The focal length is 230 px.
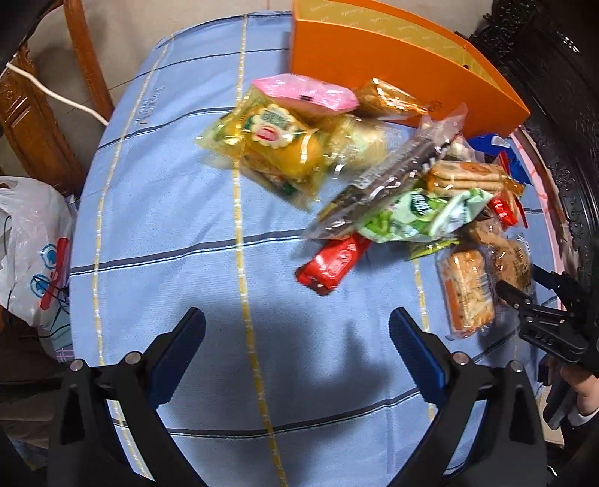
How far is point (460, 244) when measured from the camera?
7.24 inches

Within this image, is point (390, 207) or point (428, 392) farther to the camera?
point (390, 207)

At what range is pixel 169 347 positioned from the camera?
7.2 centimetres

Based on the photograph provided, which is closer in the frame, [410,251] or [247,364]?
[247,364]

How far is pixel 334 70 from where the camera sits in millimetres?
170

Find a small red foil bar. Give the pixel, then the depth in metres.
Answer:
[332, 264], 0.173 metres

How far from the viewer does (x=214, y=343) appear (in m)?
0.161

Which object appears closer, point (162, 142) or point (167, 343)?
point (167, 343)

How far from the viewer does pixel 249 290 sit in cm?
17.5

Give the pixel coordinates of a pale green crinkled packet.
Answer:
(419,217)

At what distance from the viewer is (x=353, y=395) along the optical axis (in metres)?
0.159

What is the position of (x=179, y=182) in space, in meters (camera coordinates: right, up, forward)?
(-0.111, 0.062, 0.192)

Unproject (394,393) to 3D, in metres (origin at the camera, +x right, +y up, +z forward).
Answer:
(0.087, -0.128, 0.161)

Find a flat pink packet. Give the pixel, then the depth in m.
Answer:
[306, 94], 0.143 m

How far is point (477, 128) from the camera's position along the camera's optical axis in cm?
21.1

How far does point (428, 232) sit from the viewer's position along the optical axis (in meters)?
0.130

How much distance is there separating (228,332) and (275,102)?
0.180 m

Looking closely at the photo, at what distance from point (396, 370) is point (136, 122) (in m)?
0.399

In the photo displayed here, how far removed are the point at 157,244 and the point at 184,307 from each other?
6.1cm

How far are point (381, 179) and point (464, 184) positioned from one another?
0.261ft
